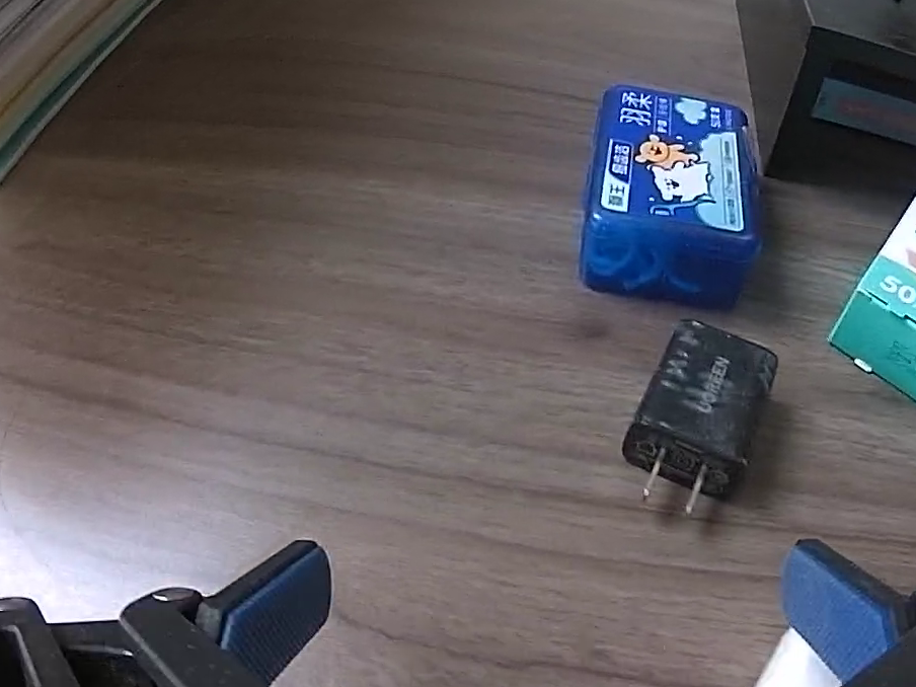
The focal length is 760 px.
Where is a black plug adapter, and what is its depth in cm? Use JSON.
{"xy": [700, 409], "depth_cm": 20.8}
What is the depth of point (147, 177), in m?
0.276
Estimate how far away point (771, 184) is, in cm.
31.0
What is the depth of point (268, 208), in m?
0.270
